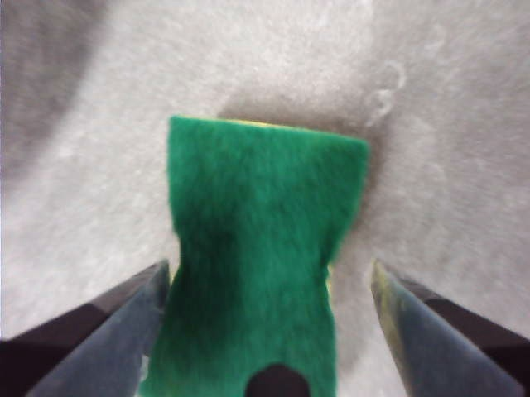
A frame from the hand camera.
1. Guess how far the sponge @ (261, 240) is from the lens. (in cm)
12.2
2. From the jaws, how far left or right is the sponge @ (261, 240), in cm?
left: 0.3
